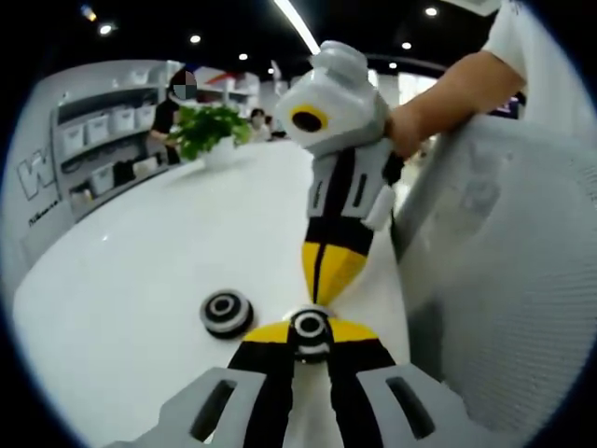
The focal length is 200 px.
Point (284, 204) nearer to the lens than the wheel at (311, 323)? Write 1 for yes and 0 for no. 0
point (220, 131) or point (221, 346) nearer to camera
Tell me briefly. Looks like point (221, 346).
Range to point (284, 240) in mm? No need to be exact. Answer in a sentence. It's roughly 251mm from the lens.
What depth would a depth sensor at the camera report for point (164, 283) in mm? No need to be exact. Tell me briefly. Depth: 182mm.
How much distance lies between point (221, 346) and the wheel at (311, 323), point to point in mm? No need to be exact. Tell me briefly. Around 74mm, point to point.
